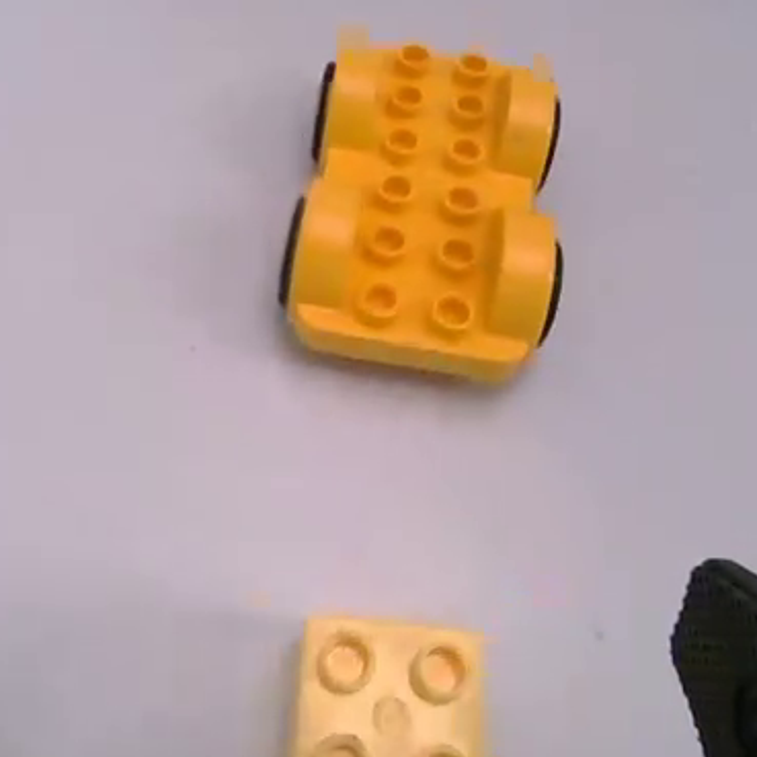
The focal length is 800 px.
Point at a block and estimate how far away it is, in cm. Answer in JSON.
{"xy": [390, 712], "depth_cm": 13.7}
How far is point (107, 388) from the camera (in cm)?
18.7
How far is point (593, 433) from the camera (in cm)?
18.6
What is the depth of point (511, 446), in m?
0.184
